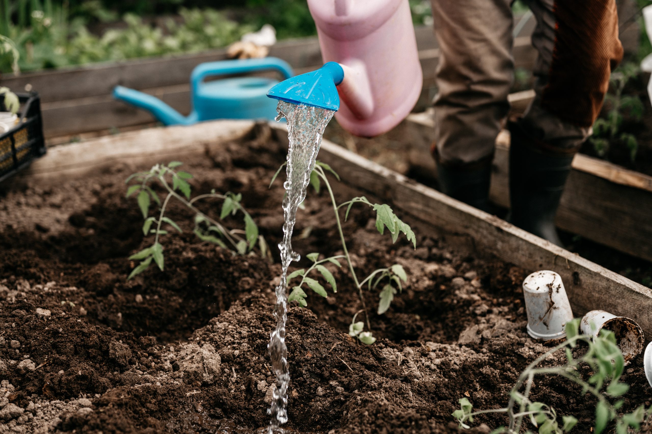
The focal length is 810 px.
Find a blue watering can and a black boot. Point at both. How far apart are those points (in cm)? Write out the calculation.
Blue watering can: at (218, 92), depth ~ 220.6 cm
Black boot: at (535, 184), depth ~ 157.0 cm
Offset across the image ~ 74.9 cm
Depth offset = 220.6 - 157.0 = 63.6 cm
Straight-line distance = sqrt(offset across the image**2 + depth offset**2) = sqrt(74.9**2 + 63.6**2) = 98.3 cm
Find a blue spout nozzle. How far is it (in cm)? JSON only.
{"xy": [312, 87], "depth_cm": 116.7}
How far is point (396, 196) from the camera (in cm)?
166.8
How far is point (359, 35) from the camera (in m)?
1.350
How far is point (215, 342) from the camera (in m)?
1.297
